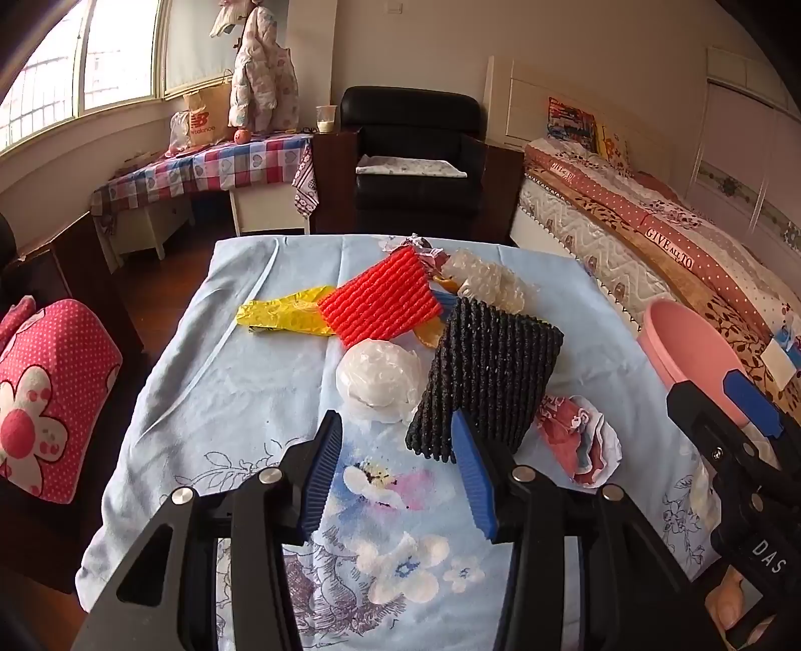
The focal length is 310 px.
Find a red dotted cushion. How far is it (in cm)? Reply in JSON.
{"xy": [388, 299], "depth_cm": 24.6}
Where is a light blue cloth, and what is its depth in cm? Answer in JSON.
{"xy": [396, 570], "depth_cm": 13.8}
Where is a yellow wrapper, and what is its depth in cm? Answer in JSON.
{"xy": [296, 313], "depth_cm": 26.0}
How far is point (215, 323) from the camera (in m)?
0.27
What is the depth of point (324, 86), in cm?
127.6
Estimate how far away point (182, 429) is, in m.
0.18
